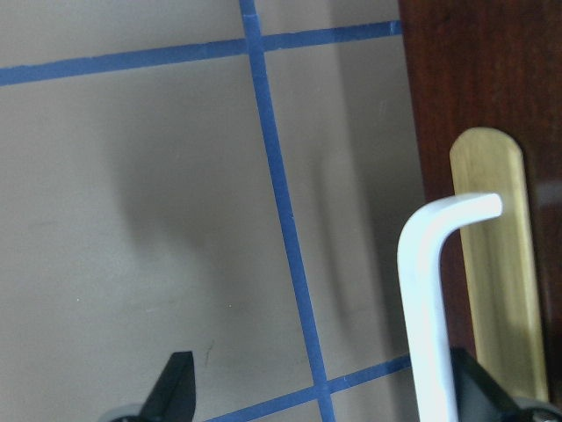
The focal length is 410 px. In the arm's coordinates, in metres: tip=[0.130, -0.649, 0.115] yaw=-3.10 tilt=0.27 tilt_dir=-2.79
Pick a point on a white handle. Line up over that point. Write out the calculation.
White handle: at (435, 220)
Where the gripper would land: (259, 293)
Error right in the picture ≈ 0.029 m
Error up in the picture ≈ 0.055 m
Picture right, in the arm's axes = (cos(yaw), sin(yaw)) = (cos(-3.10), sin(-3.10)) = (-0.999, -0.042)
Picture up, in the arm's axes = (-sin(yaw), cos(yaw)) = (0.042, -0.999)
Move = error right × picture right + error up × picture up = 0.029 × (-0.999, -0.042) + 0.055 × (0.042, -0.999) = (-0.027, -0.056) m
Target = tip + move = (0.130, -0.649) + (-0.027, -0.056) = (0.103, -0.705) m
Length of the move = √((-0.027)² + (-0.056)²) = 0.062 m
Lined up to begin with (within 0.02 m)? 0.062 ≥ 0.02, so no
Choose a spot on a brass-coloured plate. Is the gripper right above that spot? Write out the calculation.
Brass-coloured plate: at (486, 158)
Where the gripper would land: (259, 293)
Error right in the picture ≈ 0.050 m
Error up in the picture ≈ 0.075 m
Picture right, in the arm's axes = (cos(yaw), sin(yaw)) = (cos(-3.10), sin(-3.10)) = (-0.999, -0.042)
Picture up, in the arm's axes = (-sin(yaw), cos(yaw)) = (0.042, -0.999)
Move = error right × picture right + error up × picture up = 0.050 × (-0.999, -0.042) + 0.075 × (0.042, -0.999) = (-0.047, -0.077) m
Target = tip + move = (0.130, -0.649) + (-0.047, -0.077) = (0.083, -0.726) m
Length of the move = √((-0.047)² + (-0.077)²) = 0.090 m
Lined up (within 0.02 m)? 0.090 ≥ 0.02, so no
